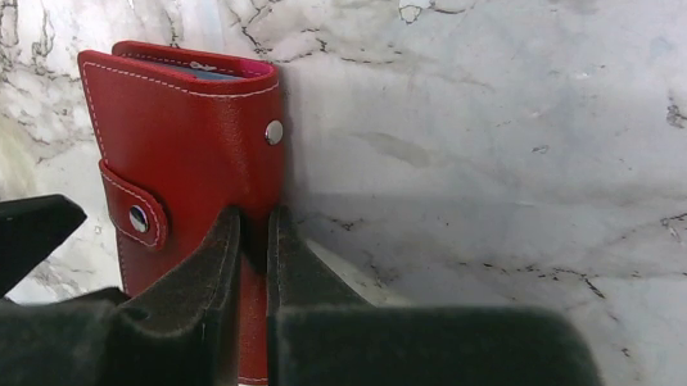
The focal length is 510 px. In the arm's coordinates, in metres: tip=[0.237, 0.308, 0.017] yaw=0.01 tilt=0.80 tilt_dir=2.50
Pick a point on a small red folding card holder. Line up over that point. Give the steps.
Small red folding card holder: at (185, 119)
Spot straight below the gripper: (278, 207)
Gap right in the image ≈ -0.014 m
Gap up in the image ≈ 0.031 m
Image right, in the arm's axes = (cos(yaw), sin(yaw)) = (cos(0.01), sin(0.01)) = (1.000, 0.010)
Image up, in the arm's axes = (-sin(yaw), cos(yaw)) = (-0.010, 1.000)
Move = gap right × image right + gap up × image up = -0.014 × (1.000, 0.010) + 0.031 × (-0.010, 1.000) = (-0.014, 0.031) m
New position = tip + move = (0.237, 0.308) + (-0.014, 0.031) = (0.223, 0.339) m
Length of the move = √((-0.014)² + 0.031²) = 0.034 m
Lined up before the move (within 0.02 m)? 0.034 ≥ 0.02, so no
